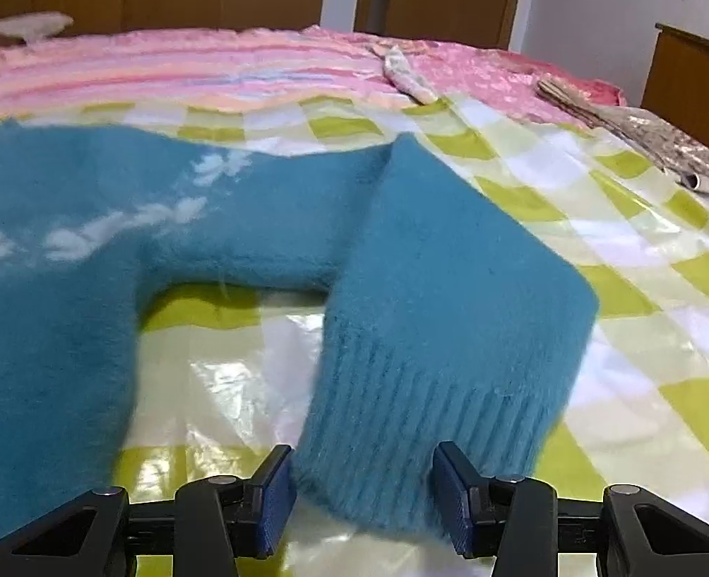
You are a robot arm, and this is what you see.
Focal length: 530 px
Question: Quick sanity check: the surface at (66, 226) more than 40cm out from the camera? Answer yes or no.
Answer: no

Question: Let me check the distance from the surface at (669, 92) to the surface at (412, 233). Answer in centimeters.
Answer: 142.8

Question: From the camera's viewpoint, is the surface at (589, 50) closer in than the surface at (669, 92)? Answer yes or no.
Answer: no

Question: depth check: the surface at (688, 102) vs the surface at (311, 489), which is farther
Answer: surface at (688, 102)

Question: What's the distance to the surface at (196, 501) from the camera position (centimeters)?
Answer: 8.3

